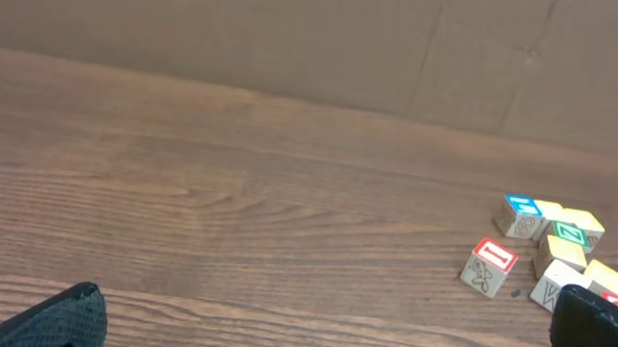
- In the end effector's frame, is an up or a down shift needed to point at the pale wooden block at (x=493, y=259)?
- For pointing at the pale wooden block at (x=493, y=259), the required vertical shift in the gripper's frame is down.
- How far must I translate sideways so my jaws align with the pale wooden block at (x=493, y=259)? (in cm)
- For the pale wooden block at (x=493, y=259): 13.6 centimeters right.
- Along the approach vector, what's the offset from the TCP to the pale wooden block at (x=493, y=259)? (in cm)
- 19.9 centimeters more.
